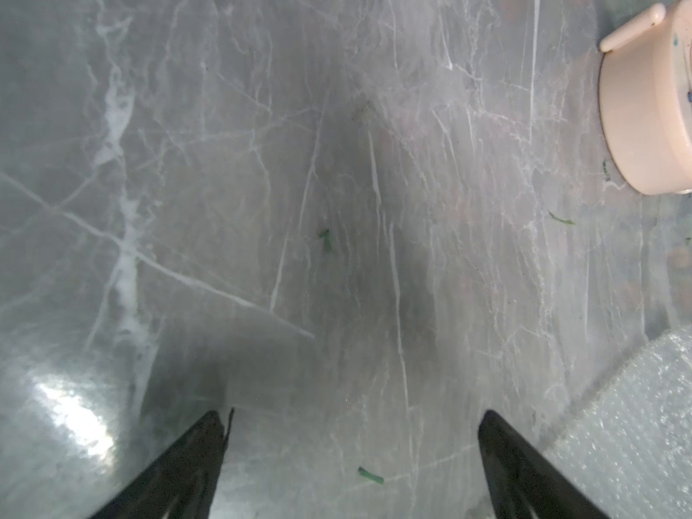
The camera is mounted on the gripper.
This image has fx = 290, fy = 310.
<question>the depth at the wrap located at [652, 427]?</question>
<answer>Depth: 21.4 centimetres.</answer>
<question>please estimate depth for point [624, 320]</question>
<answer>Point [624, 320] sits about 20.7 centimetres away.</answer>
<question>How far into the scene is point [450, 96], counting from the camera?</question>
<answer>It's roughly 15.4 centimetres from the lens.</answer>
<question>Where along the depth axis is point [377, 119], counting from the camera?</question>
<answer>About 13.6 centimetres.</answer>
